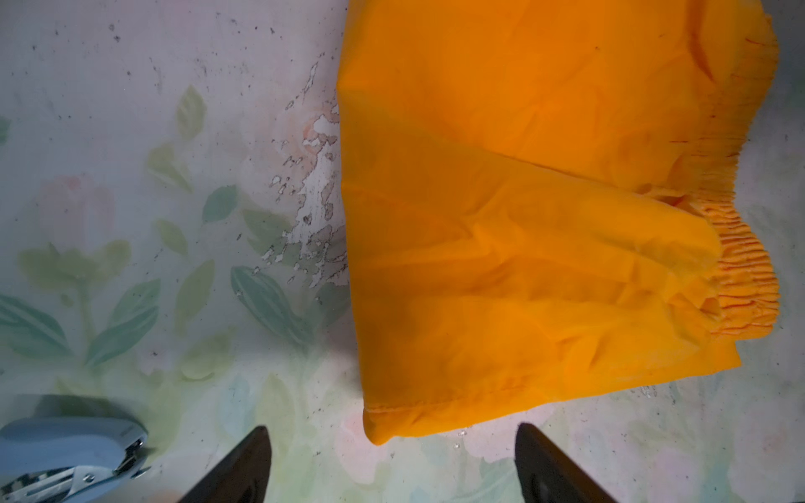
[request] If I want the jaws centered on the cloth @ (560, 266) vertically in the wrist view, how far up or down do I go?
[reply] Up by 1.7 centimeters.
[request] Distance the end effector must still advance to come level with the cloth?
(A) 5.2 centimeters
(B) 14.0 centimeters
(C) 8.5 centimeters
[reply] C
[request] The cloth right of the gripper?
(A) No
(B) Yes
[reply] B
